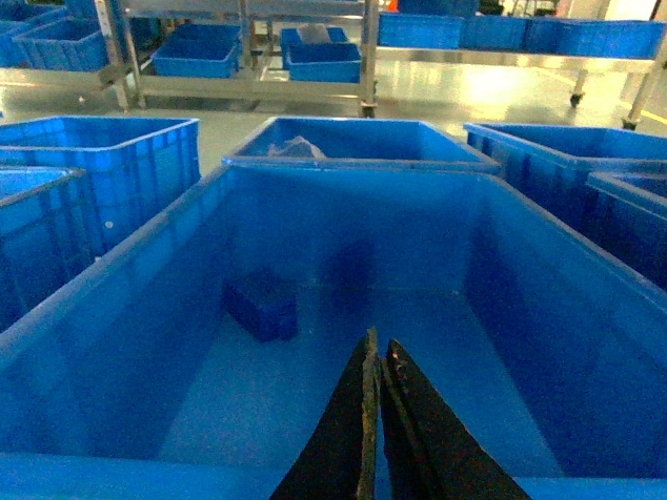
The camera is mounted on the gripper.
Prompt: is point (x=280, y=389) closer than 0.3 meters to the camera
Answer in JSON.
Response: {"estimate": false}

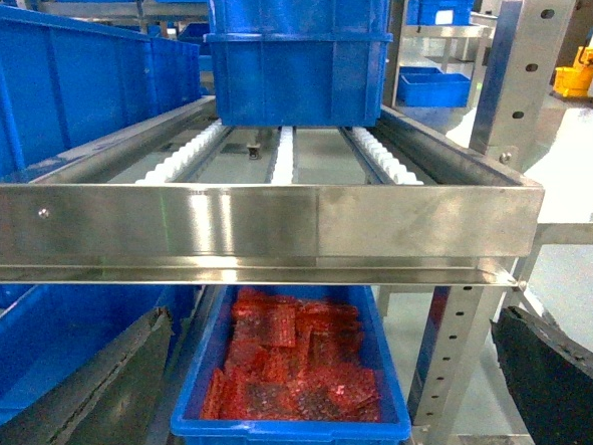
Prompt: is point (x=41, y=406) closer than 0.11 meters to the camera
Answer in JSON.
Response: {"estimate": true}

